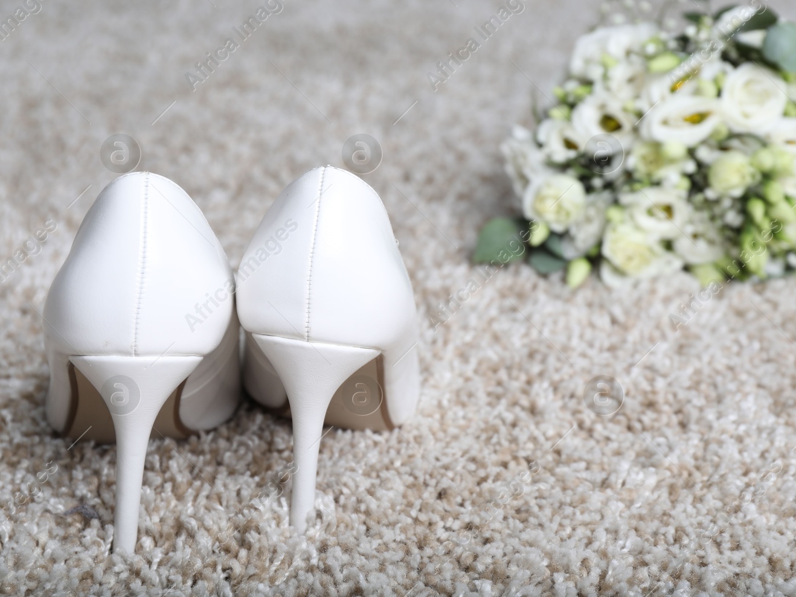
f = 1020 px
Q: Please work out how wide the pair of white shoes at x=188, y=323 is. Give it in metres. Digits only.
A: 0.155
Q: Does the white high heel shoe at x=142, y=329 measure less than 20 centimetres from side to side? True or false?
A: true
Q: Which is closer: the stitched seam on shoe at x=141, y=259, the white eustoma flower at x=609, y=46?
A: stitched seam on shoe
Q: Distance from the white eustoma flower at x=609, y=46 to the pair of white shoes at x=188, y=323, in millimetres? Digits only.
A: 338
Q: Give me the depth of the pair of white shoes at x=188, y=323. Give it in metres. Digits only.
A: 0.415
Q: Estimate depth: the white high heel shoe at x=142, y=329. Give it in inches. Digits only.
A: 16.0
